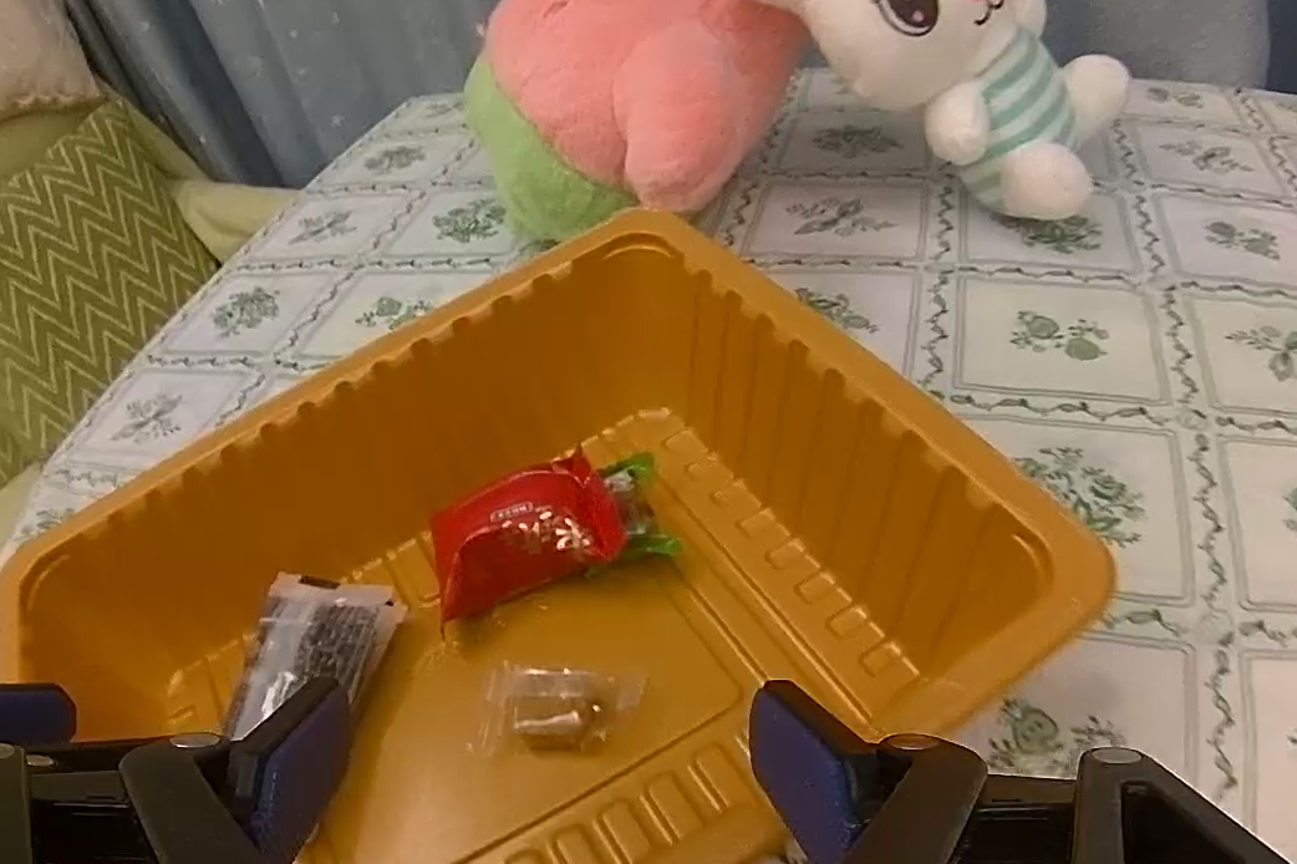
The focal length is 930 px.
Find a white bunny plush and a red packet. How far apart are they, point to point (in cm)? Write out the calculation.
White bunny plush: pixel (909, 9), depth: about 32.8 cm
Red packet: pixel (549, 519), depth: about 28.2 cm
Difference in the image plane: about 25.2 cm
Depth difference = 32.8 - 28.2 = 4.6 cm
Distance = sqrt(difference in the image plane^2 + depth difference^2) = sqrt(25.2^2 + 4.6^2) = 25.6 cm
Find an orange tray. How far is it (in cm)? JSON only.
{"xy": [866, 554], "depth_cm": 25.5}
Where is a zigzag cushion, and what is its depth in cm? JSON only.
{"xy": [30, 289], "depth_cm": 100.4}
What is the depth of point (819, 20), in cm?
34.6
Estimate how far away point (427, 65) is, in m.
0.94
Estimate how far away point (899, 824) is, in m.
0.08
